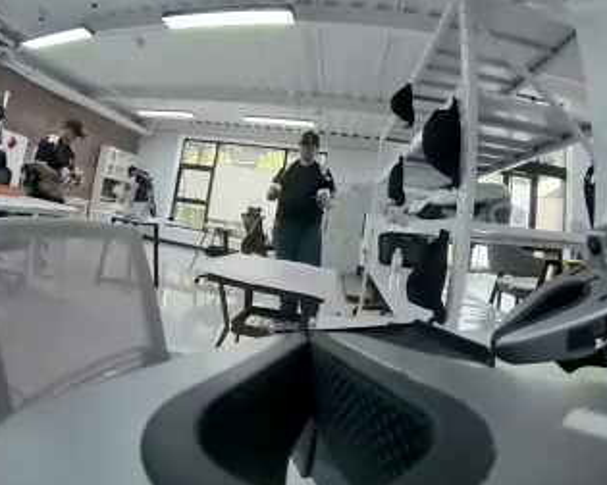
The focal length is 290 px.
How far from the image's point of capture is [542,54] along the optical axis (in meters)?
0.982

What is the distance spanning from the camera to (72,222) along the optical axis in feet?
1.749

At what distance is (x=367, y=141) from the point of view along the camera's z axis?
16.634 feet

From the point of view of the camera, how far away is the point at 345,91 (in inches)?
156.81

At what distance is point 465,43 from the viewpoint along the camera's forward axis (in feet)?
2.419

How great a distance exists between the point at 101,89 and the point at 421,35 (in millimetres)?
5418

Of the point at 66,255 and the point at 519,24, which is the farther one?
the point at 519,24

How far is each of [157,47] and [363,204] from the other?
4.337 metres

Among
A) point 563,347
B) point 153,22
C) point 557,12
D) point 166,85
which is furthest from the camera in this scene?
point 166,85

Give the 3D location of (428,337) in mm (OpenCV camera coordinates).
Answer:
(175, 139, 393)

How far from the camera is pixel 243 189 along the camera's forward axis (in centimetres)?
492.0

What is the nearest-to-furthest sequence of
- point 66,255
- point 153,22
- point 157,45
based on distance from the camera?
1. point 66,255
2. point 153,22
3. point 157,45

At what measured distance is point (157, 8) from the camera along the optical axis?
90.36 inches

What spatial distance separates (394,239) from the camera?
115.35 inches

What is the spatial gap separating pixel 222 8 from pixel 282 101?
244.5cm

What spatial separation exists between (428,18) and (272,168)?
337.0cm

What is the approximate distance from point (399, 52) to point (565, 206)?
590.2 cm

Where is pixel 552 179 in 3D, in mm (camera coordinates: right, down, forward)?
(5800, -1252, 5403)

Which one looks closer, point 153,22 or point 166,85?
point 153,22

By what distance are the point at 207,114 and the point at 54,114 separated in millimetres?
2675

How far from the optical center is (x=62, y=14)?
2212 mm

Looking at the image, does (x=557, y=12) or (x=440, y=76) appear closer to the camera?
(x=557, y=12)

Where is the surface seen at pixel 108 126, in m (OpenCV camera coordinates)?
(-3.701, -2.074, 4.597)
